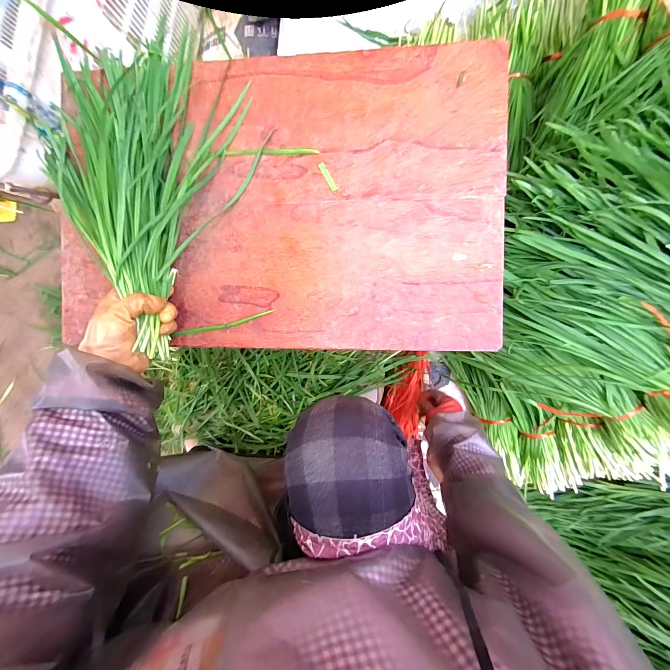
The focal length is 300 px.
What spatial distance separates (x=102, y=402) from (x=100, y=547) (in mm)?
131

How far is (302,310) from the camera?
0.391 m

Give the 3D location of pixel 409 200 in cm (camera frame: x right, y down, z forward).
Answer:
(9.4, -17.0, 37.5)

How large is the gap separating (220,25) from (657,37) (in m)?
0.873

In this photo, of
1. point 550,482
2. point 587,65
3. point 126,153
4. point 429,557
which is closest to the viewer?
point 429,557

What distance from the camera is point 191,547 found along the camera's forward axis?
1.260 ft

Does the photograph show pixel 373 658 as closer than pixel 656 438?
Yes

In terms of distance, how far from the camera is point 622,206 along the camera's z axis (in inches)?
14.96

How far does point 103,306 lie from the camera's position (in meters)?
0.348

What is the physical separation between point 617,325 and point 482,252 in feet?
0.836

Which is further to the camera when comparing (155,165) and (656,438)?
(656,438)

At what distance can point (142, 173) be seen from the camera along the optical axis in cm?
36.5

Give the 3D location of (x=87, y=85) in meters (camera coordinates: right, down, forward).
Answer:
(-0.327, -0.330, 0.394)

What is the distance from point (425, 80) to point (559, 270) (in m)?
0.325

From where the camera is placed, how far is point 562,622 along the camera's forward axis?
203 millimetres

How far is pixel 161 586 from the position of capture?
0.372 m

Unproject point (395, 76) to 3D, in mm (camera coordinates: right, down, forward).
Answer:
(76, -327, 376)

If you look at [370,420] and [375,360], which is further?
[375,360]

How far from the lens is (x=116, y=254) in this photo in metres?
0.354

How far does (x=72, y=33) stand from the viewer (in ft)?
1.659

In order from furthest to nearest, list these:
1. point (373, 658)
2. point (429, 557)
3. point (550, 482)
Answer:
point (550, 482), point (429, 557), point (373, 658)

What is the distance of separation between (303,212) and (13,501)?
406mm

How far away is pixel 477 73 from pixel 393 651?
567mm
